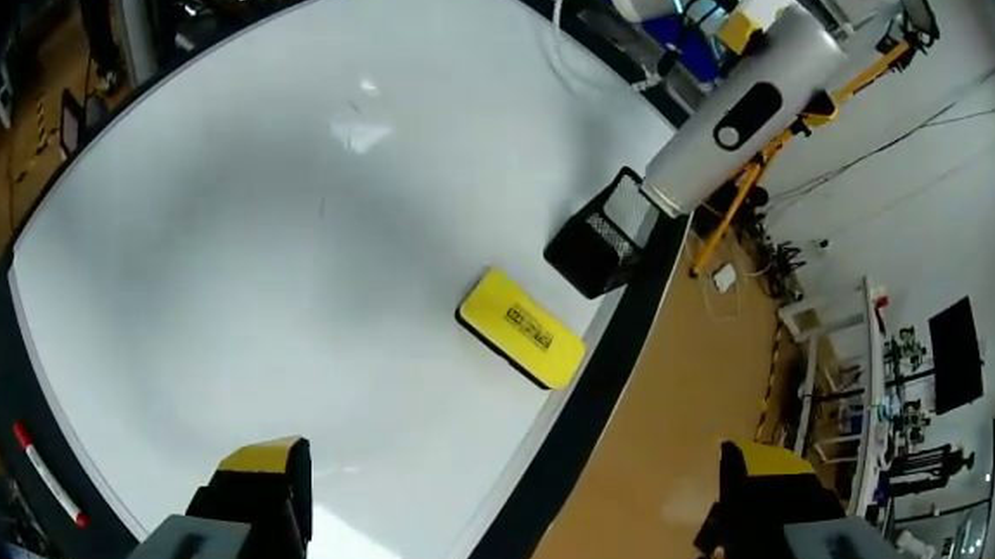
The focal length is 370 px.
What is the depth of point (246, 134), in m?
0.262
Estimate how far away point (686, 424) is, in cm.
139.1
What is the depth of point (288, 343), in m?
0.236
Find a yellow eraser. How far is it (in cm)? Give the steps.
Pixel: (497, 310)
Edge pixels: (472, 289), (572, 375)
Apparent span = sqrt((572 - 472)**2 + (375 - 289)**2) = 132 px
Physical span ~ 11.0 cm
Depth = focal length * physical span / apparent span = 370 * 11.0 / 132 = 30.8 cm
